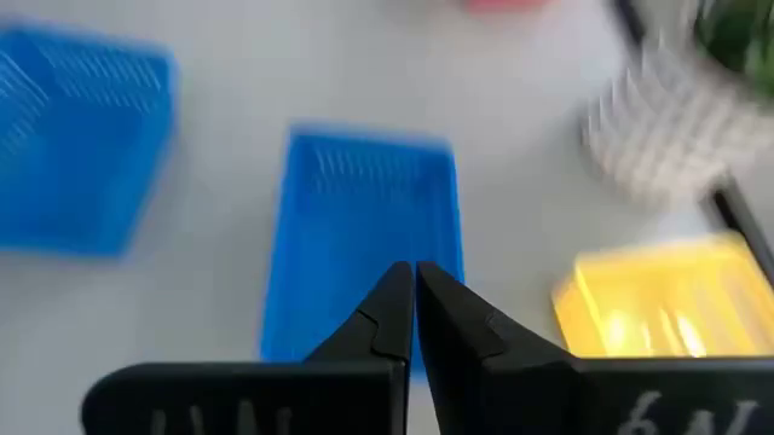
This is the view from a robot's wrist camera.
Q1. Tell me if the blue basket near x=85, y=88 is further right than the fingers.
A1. no

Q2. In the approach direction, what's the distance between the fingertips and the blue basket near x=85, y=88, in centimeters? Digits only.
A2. 20.7

